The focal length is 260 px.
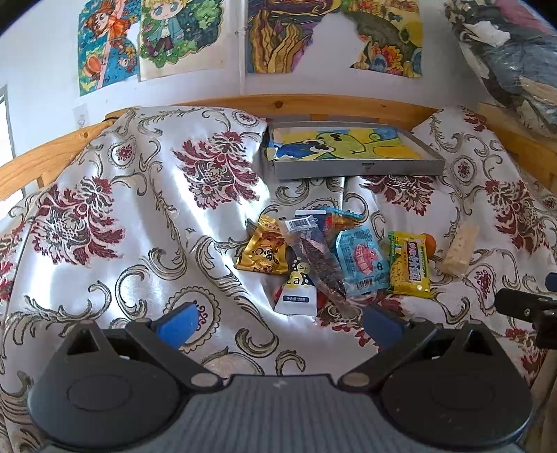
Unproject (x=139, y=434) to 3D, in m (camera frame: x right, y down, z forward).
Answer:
(-0.029, 0.039, 0.036)

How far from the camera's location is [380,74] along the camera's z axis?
0.59 m

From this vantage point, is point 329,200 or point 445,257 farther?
point 329,200

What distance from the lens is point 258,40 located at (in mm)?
533

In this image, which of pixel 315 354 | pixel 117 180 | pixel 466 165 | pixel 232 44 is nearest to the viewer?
pixel 315 354

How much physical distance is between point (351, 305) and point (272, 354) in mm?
110

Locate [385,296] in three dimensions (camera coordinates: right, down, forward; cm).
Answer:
(12.4, 6.4, 28.3)

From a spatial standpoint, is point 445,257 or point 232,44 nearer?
point 445,257

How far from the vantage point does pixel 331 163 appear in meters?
0.42

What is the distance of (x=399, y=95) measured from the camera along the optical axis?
624 millimetres

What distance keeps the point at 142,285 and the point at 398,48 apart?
0.84 meters

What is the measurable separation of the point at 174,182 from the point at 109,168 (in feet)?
0.45

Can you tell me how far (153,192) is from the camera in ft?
1.13

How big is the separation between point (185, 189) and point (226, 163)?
10.8 centimetres

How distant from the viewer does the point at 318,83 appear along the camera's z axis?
2.006 feet

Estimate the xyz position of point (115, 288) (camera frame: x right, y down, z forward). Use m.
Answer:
(-0.172, 0.049, 0.225)

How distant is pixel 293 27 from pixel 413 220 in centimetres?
58.5

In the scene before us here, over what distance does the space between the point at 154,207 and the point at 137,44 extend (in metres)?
0.59

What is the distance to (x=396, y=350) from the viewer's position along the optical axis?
0.07 meters

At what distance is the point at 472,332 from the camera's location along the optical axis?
0.229 ft

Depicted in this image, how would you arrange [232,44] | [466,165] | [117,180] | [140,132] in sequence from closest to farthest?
[117,180] < [140,132] < [466,165] < [232,44]

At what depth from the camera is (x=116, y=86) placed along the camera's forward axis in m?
0.55

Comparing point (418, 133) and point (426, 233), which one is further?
point (418, 133)
